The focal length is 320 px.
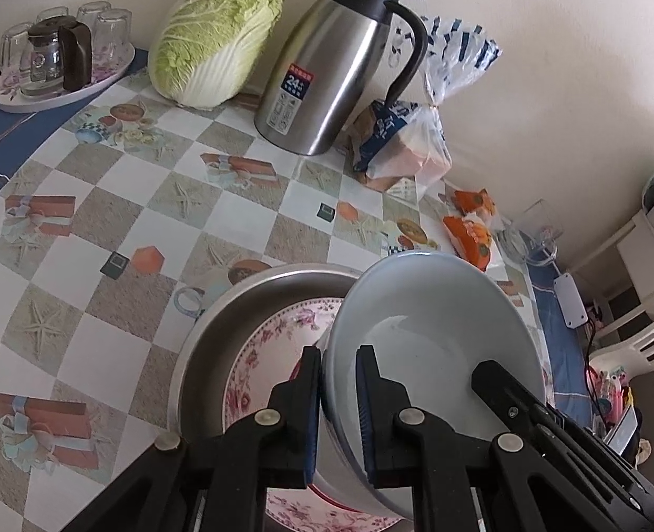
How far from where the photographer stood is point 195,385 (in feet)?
0.575

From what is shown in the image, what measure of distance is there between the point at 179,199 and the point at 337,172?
9.02 inches

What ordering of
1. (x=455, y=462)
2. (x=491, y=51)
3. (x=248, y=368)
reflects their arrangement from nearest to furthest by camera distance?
(x=455, y=462) → (x=248, y=368) → (x=491, y=51)

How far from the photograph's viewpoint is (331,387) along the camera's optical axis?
0.100 m

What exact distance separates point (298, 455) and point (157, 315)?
0.218m

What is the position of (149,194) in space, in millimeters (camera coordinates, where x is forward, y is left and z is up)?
(295, 186, 75)

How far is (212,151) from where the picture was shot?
0.365 metres

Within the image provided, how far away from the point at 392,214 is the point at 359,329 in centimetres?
33.5

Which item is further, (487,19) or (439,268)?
(487,19)

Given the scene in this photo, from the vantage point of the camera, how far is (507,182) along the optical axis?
0.576 meters

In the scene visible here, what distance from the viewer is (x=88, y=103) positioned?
31.4 cm

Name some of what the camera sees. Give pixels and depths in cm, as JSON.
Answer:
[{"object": "steel thermos jug", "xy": [337, 64], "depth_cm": 33.7}, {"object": "bread bag", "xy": [406, 143], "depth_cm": 38.1}, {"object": "cabbage", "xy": [216, 48], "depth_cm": 30.2}, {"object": "metal basin", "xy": [211, 332], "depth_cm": 19.3}, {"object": "floral plate", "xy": [274, 359], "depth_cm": 22.4}]

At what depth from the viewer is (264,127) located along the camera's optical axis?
41.9cm

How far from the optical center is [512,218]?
2.104ft

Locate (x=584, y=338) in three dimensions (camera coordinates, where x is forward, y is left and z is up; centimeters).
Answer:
(55.9, -59.8, -16.6)

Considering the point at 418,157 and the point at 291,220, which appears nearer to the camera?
the point at 291,220

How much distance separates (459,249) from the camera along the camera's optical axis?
464 millimetres

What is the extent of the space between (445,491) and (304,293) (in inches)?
7.72
